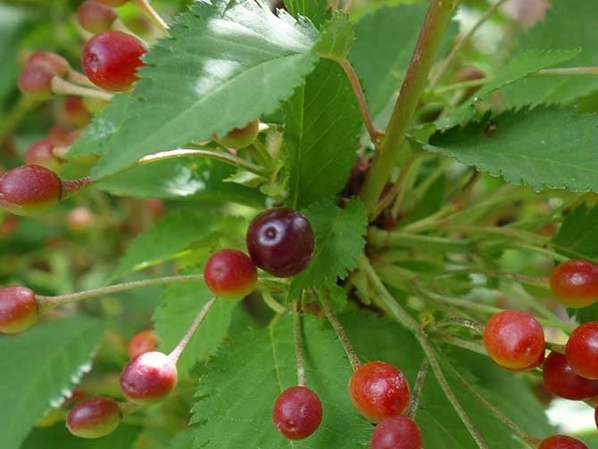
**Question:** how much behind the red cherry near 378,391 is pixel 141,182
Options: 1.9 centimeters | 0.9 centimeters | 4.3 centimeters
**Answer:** 4.3 centimeters

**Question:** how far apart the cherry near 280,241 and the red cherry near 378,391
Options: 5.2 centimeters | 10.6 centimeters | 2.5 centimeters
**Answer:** 2.5 centimeters

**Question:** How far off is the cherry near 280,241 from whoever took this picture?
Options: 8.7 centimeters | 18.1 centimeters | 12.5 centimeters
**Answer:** 18.1 centimeters

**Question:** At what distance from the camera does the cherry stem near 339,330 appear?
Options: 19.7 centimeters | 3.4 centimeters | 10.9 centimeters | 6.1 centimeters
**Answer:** 19.7 centimeters

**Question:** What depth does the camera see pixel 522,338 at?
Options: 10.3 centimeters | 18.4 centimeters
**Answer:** 18.4 centimeters

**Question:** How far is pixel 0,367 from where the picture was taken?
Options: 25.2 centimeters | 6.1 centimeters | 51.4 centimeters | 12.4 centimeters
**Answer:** 25.2 centimeters

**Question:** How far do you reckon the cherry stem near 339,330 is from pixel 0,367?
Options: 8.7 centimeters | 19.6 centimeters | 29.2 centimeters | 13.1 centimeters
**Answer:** 8.7 centimeters

